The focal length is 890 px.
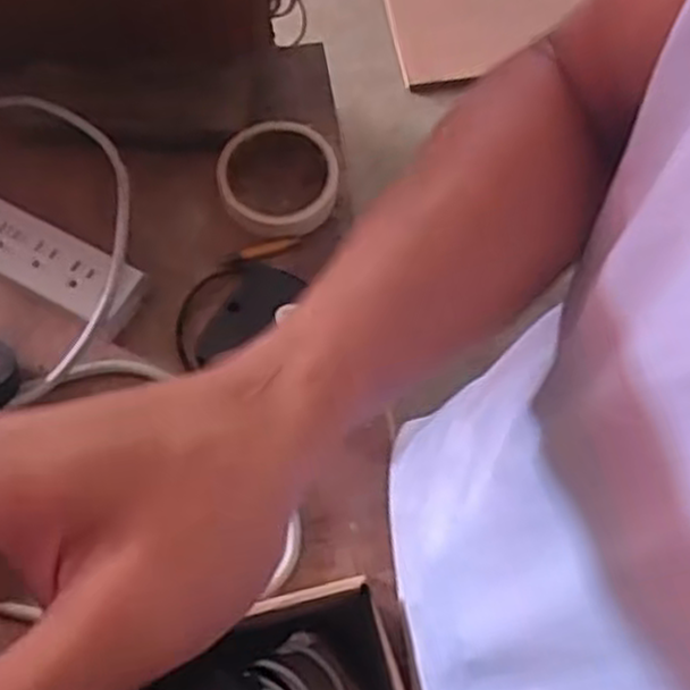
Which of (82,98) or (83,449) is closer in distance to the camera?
(83,449)

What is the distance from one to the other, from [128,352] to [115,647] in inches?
17.88

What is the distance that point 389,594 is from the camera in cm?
56.3

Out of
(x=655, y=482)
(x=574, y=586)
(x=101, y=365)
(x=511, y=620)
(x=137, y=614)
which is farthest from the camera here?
(x=101, y=365)

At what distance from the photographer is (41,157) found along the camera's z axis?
2.134 feet

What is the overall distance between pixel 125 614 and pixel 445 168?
0.210 m

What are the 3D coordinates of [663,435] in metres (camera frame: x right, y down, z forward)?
(0.099, 0.027, 0.285)

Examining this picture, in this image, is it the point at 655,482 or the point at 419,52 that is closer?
the point at 655,482

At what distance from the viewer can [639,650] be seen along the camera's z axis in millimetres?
304

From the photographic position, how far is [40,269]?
61.1cm

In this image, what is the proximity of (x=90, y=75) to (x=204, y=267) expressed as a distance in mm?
178

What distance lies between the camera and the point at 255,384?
0.759ft

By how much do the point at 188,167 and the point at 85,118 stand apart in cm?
8.7

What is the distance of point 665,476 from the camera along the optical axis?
0.931 feet

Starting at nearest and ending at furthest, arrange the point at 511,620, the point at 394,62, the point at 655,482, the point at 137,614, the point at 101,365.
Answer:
the point at 137,614, the point at 655,482, the point at 511,620, the point at 101,365, the point at 394,62

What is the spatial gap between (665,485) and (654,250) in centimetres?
7.6

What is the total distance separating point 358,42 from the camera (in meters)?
1.857

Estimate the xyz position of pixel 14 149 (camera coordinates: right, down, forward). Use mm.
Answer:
(-250, -148, 649)

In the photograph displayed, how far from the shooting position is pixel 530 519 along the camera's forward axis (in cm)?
36.0

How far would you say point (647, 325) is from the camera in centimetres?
29.5

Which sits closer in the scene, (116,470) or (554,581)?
(116,470)

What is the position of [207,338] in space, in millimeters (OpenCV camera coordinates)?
(-90, -5, 571)

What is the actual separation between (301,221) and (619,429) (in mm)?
378
